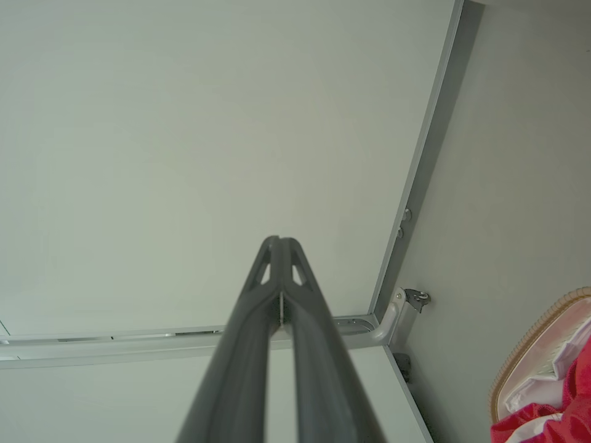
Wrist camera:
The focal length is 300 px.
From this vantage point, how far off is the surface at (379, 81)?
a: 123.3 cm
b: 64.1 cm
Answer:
b
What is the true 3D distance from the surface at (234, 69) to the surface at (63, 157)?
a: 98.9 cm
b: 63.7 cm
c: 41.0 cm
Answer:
c
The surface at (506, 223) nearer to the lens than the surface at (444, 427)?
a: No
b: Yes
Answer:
b
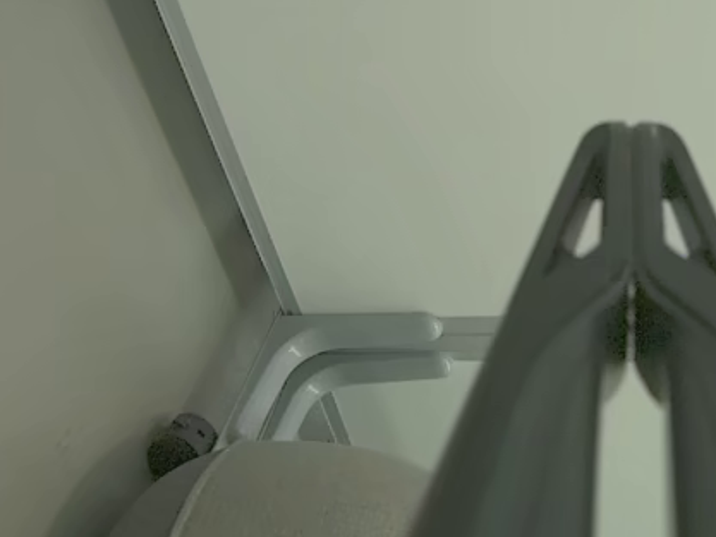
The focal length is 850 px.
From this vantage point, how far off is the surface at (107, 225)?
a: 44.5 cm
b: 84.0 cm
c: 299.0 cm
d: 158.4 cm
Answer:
b
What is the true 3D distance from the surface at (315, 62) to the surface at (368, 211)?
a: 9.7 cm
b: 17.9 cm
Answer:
b
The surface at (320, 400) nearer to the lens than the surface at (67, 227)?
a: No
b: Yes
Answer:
a
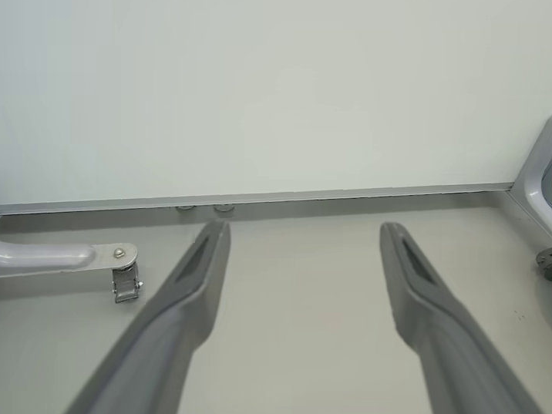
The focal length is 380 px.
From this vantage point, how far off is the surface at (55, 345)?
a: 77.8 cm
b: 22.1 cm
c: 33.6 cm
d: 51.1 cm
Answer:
d
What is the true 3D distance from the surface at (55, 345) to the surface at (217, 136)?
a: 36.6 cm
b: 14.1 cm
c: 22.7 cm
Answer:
a
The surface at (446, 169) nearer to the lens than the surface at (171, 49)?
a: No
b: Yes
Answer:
a
